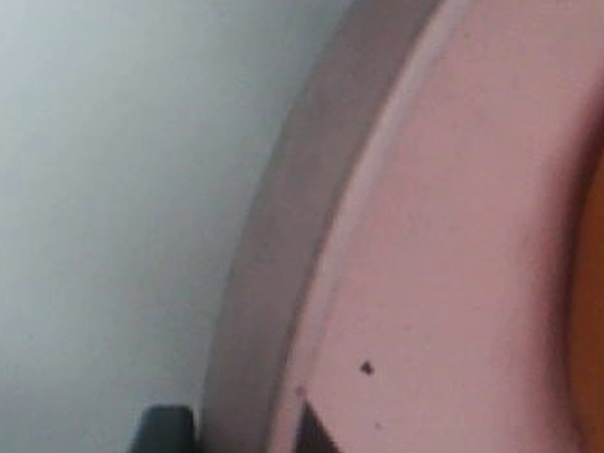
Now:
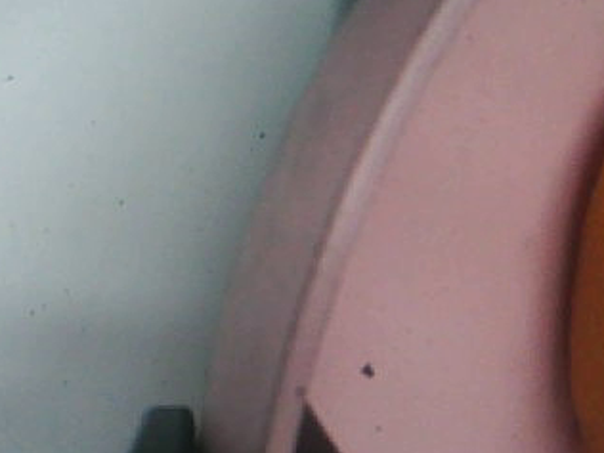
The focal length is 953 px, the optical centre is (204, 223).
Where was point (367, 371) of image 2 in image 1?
moved
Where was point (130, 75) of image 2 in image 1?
hidden
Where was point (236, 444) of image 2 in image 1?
on the gripper
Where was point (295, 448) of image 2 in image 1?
on the gripper
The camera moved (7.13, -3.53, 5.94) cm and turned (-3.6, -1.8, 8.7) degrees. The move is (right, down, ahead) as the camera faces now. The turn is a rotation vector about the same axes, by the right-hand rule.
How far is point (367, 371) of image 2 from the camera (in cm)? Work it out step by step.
In image 1: it moved, so can't triangulate
Depth ≈ 12.7 cm
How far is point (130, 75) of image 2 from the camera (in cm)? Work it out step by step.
In image 1: hidden, so can't triangulate
Depth ≈ 20.5 cm
